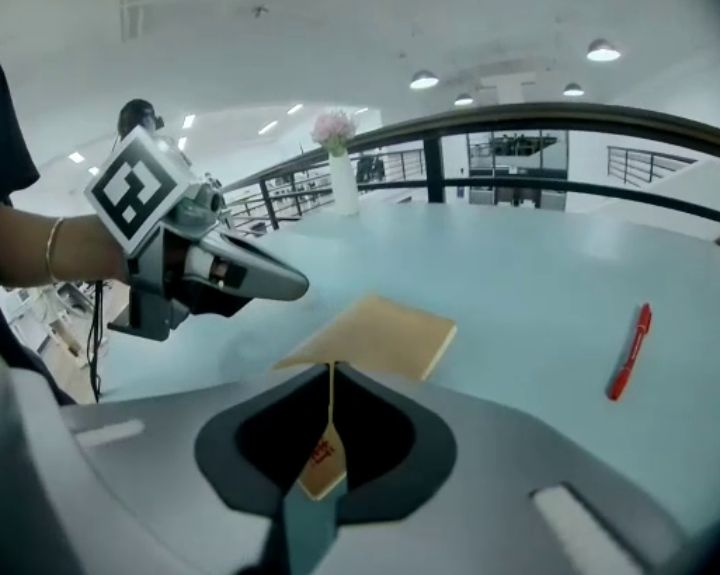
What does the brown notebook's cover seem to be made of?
It seems to be made of paper or card.

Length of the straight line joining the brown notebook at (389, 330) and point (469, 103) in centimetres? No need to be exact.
671 cm.

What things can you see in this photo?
There is a table with a brown notebook, a red pen, a vase of flowers, two grippers, a person's arm and a railing.

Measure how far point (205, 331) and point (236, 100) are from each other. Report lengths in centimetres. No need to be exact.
355 cm.

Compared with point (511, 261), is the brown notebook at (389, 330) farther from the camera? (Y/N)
N.

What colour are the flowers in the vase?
Pink

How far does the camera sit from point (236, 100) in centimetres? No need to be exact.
200 cm.

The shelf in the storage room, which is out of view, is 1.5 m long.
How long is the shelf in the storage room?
The shelf in the storage room is 1.5 m long.

